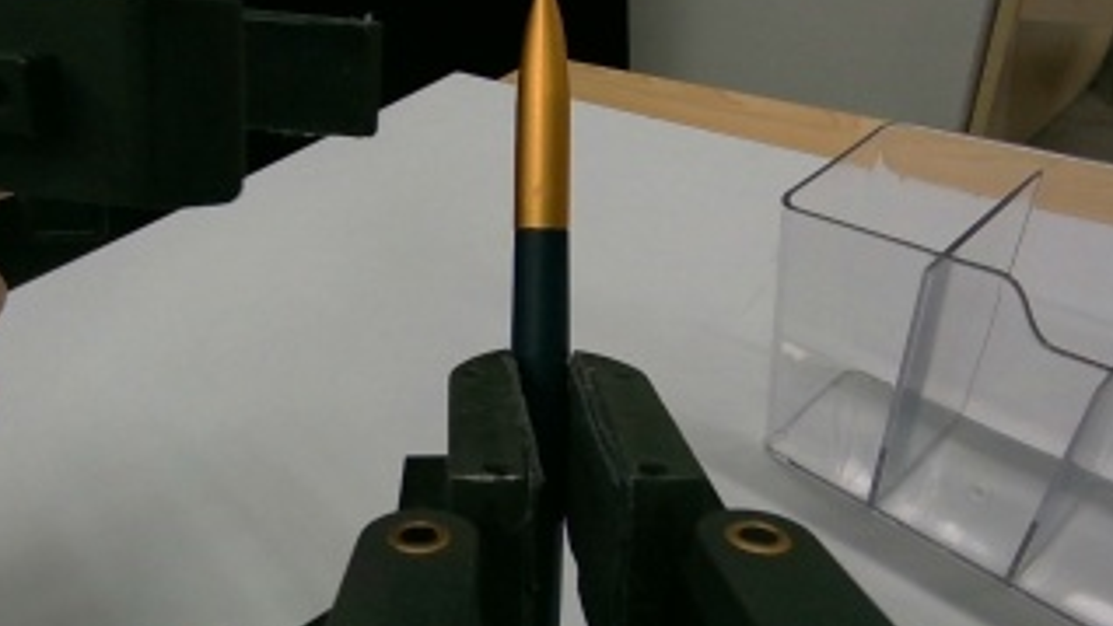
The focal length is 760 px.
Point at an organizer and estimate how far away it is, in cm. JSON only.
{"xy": [992, 361], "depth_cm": 18.4}
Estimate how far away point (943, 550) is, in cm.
23.0
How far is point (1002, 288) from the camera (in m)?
0.171
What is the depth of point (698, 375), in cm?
30.7
